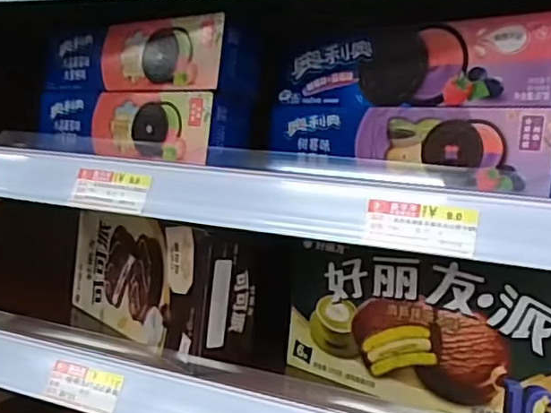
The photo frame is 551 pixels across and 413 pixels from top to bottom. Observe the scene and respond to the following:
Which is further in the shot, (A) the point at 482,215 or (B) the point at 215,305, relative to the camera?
(B) the point at 215,305

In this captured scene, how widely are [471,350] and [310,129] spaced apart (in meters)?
0.189

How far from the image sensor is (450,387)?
1.301 feet

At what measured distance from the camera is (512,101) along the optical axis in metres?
0.360

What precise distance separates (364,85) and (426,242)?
0.131m

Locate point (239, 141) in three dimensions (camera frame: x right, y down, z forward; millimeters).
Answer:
(-26, -47, 442)

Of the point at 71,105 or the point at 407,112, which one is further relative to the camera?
the point at 71,105

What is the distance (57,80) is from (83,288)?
199 millimetres

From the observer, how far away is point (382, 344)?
42.9cm

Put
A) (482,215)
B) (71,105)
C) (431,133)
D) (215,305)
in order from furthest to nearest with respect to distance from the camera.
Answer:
(71,105)
(215,305)
(431,133)
(482,215)

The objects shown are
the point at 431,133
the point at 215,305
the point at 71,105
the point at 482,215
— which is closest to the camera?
the point at 482,215

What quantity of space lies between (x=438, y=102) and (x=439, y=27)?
0.048 metres

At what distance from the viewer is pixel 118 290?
0.536 meters

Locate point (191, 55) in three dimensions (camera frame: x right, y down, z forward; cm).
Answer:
(-6.0, -10.7, 42.8)

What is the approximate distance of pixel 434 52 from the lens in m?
0.390

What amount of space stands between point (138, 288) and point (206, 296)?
10.2 centimetres

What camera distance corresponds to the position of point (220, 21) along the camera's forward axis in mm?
414

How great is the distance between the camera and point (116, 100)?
1.559 feet

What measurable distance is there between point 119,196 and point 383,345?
214mm

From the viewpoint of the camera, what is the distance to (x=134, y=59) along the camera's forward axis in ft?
1.521

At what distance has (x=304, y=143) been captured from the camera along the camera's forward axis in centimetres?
45.1

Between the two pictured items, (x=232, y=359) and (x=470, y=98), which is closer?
(x=470, y=98)

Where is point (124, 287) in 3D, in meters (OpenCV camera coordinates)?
(-0.133, 0.071, 0.530)
